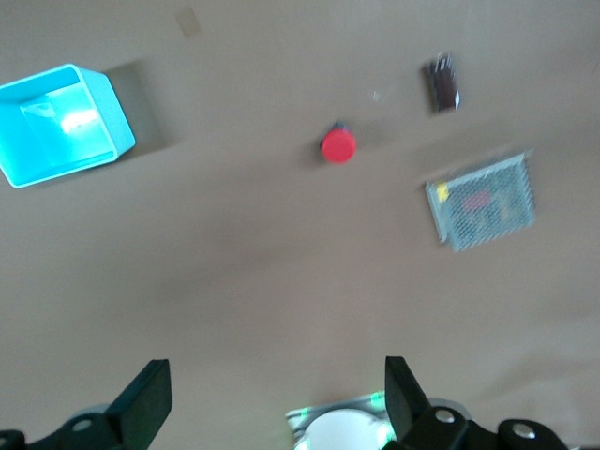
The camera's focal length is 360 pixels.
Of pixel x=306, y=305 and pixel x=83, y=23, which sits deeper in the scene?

Pixel x=306, y=305

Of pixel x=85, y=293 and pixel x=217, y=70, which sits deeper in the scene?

Pixel x=85, y=293

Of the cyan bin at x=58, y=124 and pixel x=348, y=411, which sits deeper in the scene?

Pixel x=348, y=411

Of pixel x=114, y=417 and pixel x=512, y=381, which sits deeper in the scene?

Pixel x=512, y=381

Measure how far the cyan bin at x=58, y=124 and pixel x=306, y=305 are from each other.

0.432m

